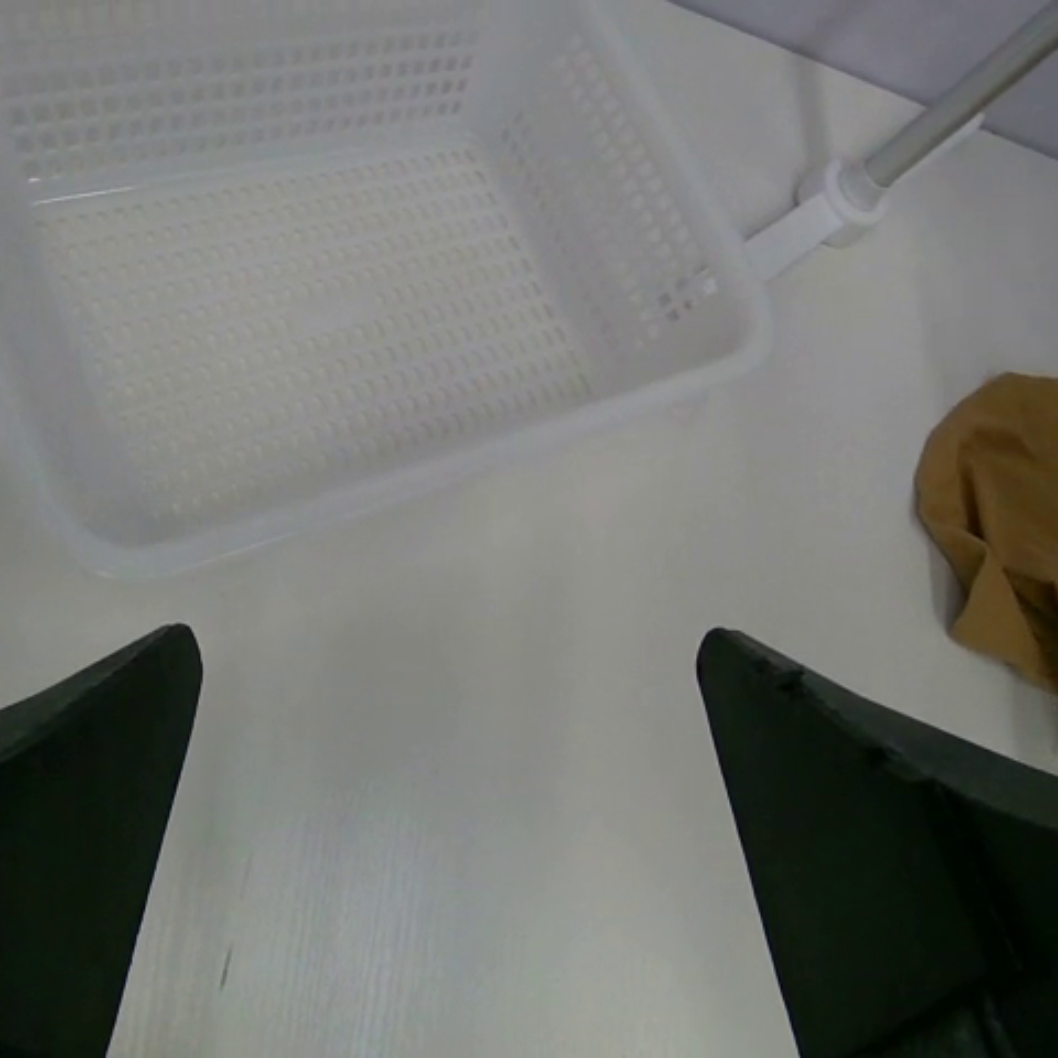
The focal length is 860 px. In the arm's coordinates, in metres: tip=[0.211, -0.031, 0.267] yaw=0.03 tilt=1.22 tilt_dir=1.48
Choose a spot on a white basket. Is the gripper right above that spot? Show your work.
White basket: at (278, 265)
Spot straight below the gripper: (274, 761)
Offset right in the image ≈ -0.020 m
Offset up in the image ≈ 0.256 m
Image right, in the arm's axes = (cos(yaw), sin(yaw)) = (cos(0.03), sin(0.03)) = (1.000, 0.030)
Image up, in the arm's axes = (-sin(yaw), cos(yaw)) = (-0.030, 1.000)
Move = offset right · image right + offset up · image up = -0.020 · (1.000, 0.030) + 0.256 · (-0.030, 1.000) = (-0.028, 0.255) m
New position = tip + move = (0.211, -0.031) + (-0.028, 0.255) = (0.183, 0.224) m
Distance to move = √((-0.028)² + 0.255²) = 0.257 m
Lined up (within 0.02 m)? 0.257 ≥ 0.02, so no
